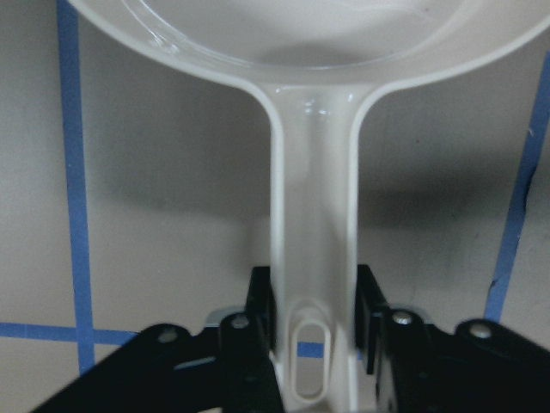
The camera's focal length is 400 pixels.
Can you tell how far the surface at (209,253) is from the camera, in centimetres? About 21.8 cm.
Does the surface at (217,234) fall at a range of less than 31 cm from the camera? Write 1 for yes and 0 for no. 1
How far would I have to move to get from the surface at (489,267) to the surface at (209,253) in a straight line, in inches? ~6.1 in
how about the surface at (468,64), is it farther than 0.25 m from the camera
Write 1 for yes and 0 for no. 0
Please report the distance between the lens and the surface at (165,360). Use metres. Close to 0.095 m.
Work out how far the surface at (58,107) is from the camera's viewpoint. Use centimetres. That's 20.4 cm.
